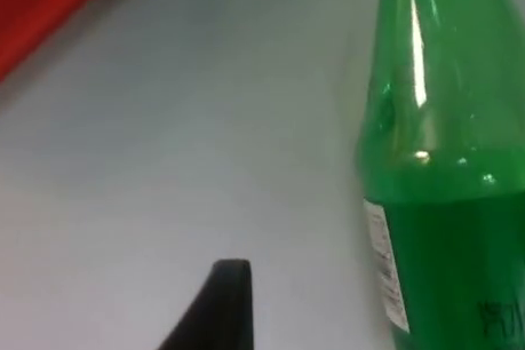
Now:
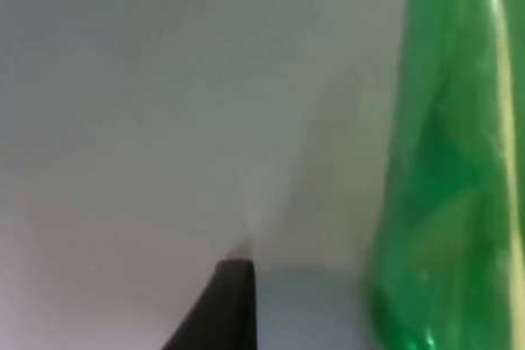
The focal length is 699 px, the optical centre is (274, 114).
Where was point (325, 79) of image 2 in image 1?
[333, 47]
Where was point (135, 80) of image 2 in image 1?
[233, 41]
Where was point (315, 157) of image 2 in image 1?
[326, 90]
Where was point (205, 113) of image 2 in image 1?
[268, 62]
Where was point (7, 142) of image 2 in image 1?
[166, 70]
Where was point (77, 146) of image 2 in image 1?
[201, 75]
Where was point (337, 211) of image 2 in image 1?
[338, 121]
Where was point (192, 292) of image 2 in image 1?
[256, 162]
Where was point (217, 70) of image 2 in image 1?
[276, 39]
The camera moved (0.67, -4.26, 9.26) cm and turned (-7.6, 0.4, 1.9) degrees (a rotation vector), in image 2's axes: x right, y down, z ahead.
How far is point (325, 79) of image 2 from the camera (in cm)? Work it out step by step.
In image 1: (333, 47)
Lens distortion: small
Corrected for the turn = (333, 47) rotated by (7.6, -0.4, -1.9) degrees = (325, -50)
Parallax in y = -50 - 79 = -129 px
Pixels from centre = -50 - 114 = -164 px
Depth = (focal length * move down - pixels from centre * move ahead) / parallax = (699 * (-4.26) - (-164) * 9.26) / (-129) = (-2977.74 - (-1518.64)) / (-129) = -1459.1 / (-129) = 11.3 cm
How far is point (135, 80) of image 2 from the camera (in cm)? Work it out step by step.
In image 1: (233, 41)
Lens distortion: small
Corrected for the turn = (233, 41) rotated by (7.6, -0.4, -1.9) degrees = (223, -53)
Parallax in y = -53 - 80 = -133 px
Pixels from centre = -53 - 114 = -167 px
Depth = (focal length * move down - pixels from centre * move ahead) / parallax = (699 * (-4.26) - (-167) * 9.26) / (-133) = (-2977.74 - (-1546.42)) / (-133) = -1431.32 / (-133) = 10.8 cm
